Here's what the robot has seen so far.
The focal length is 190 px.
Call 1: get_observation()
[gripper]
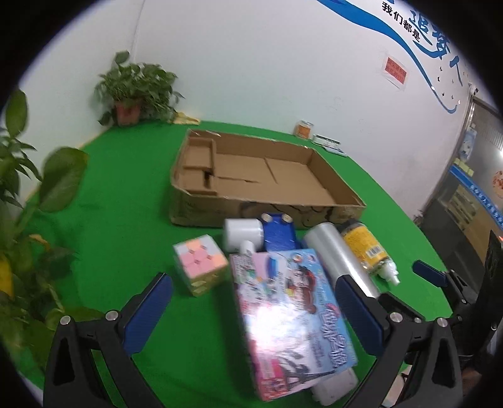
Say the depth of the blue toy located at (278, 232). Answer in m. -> around 0.31m
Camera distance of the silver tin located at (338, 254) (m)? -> around 0.27m
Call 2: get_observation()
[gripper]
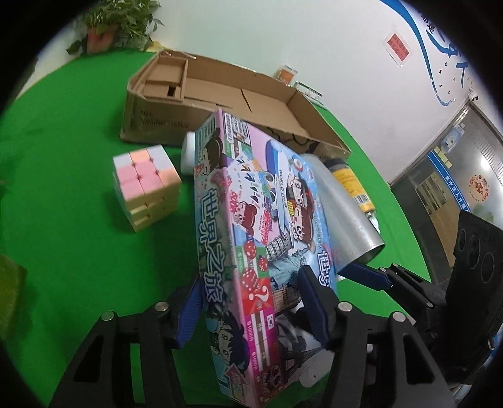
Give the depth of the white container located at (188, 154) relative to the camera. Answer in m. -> around 0.20m
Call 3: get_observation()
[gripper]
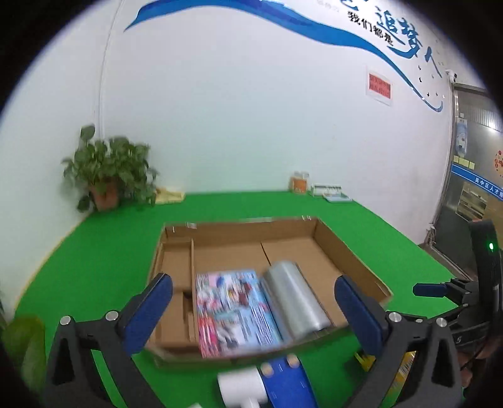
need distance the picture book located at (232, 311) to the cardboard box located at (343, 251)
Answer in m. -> around 0.30m
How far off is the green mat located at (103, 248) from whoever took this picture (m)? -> around 0.47m
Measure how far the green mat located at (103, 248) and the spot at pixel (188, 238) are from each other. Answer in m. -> around 0.29m
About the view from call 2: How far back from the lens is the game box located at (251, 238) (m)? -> around 0.10m
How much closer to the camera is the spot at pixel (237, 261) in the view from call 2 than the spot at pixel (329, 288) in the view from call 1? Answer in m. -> 0.15m
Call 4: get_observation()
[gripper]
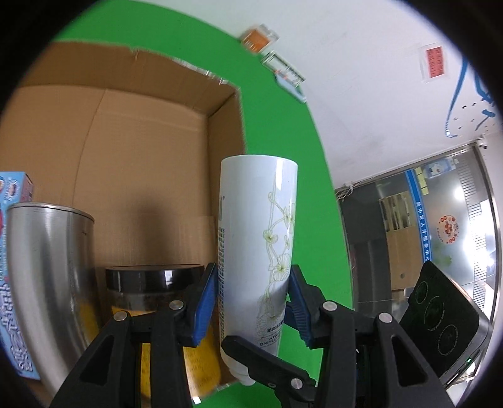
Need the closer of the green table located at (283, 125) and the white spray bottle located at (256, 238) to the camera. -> the white spray bottle
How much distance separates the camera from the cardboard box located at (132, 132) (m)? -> around 0.18m
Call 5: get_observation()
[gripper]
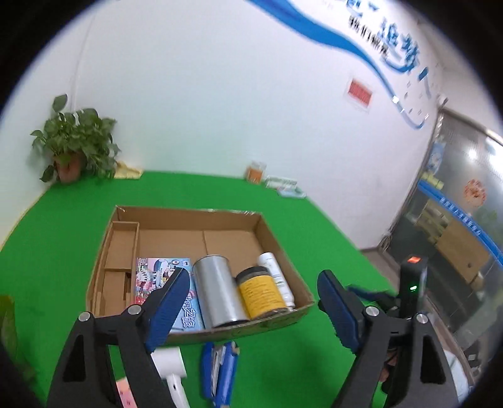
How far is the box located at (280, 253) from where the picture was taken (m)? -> around 0.50m
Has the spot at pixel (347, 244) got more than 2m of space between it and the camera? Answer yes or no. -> no
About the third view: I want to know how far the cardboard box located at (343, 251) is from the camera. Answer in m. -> around 0.44m
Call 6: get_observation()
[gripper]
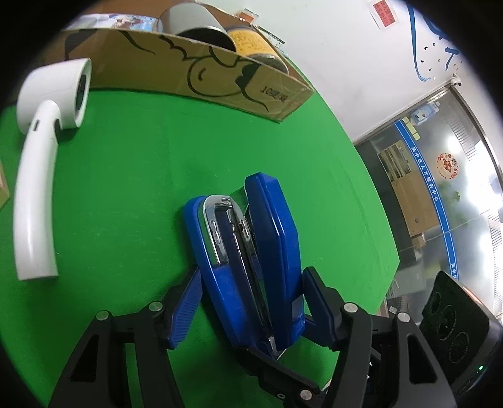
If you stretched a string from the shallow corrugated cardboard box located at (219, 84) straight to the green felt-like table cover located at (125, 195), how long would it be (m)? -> around 0.15m
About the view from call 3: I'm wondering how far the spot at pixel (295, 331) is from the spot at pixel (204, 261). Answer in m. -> around 0.29m
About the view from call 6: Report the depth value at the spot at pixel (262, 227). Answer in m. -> around 0.11m
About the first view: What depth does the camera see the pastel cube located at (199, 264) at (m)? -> around 0.23m
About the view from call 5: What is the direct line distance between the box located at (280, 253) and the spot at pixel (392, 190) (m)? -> around 1.79m
